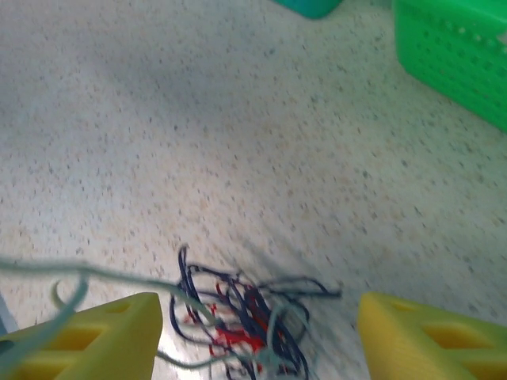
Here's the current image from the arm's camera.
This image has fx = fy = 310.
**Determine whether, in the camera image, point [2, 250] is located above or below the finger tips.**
Above

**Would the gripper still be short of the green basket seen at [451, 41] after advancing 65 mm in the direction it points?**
Yes

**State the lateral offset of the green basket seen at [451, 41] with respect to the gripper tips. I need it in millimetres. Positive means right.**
100

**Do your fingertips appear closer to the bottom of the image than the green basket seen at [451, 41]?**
Yes

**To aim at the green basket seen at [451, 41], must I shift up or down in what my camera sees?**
up

